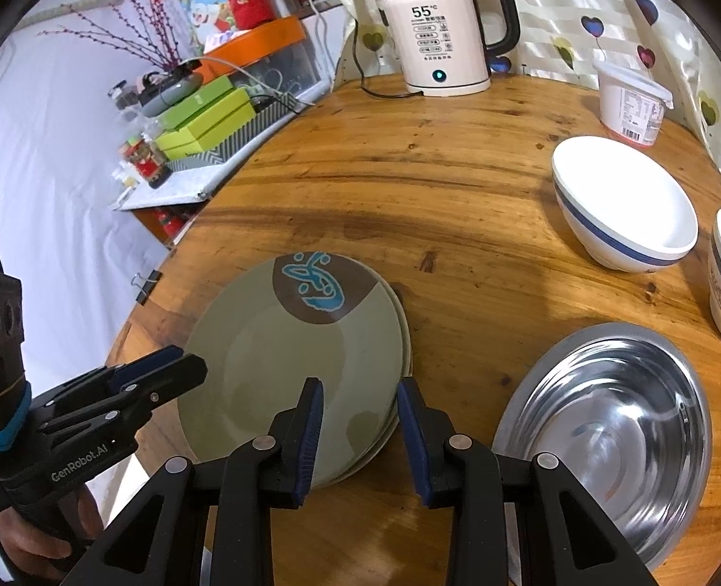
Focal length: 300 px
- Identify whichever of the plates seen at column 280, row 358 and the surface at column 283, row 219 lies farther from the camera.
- the surface at column 283, row 219
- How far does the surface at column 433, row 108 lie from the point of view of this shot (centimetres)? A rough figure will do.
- 34 centimetres
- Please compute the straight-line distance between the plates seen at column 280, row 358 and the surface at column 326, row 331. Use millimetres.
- 32 millimetres
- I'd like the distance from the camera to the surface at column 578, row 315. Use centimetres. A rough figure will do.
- 14 centimetres
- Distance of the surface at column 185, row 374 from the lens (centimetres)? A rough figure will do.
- 14 centimetres
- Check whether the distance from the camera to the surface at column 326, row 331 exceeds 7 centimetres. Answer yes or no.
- yes
